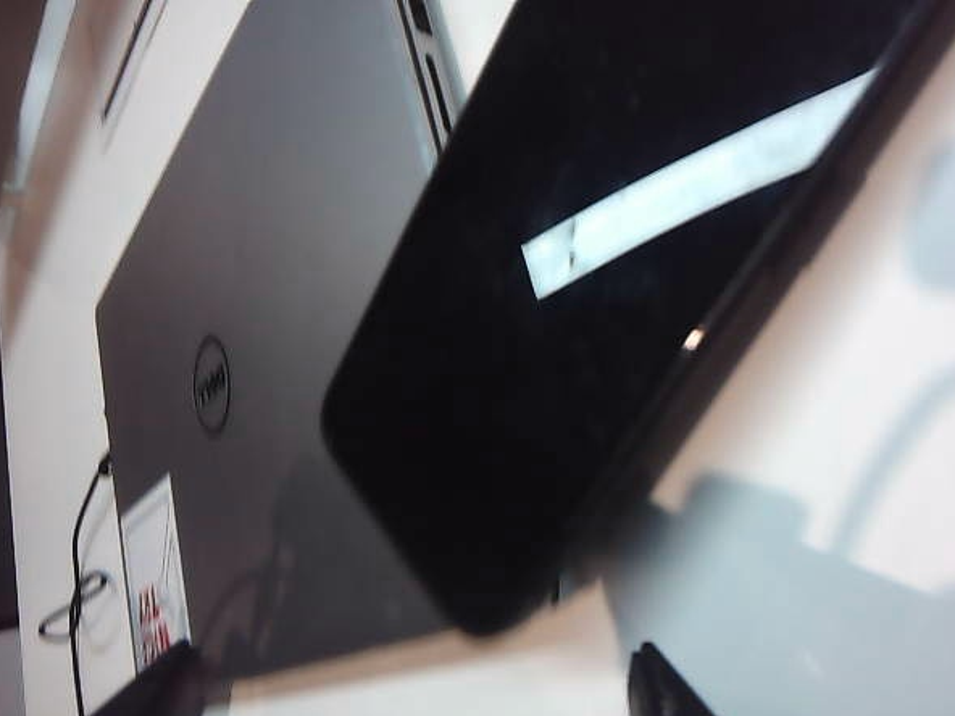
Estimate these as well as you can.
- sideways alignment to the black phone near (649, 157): right: 4 cm
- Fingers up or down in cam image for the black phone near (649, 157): up
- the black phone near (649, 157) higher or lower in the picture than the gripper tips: higher
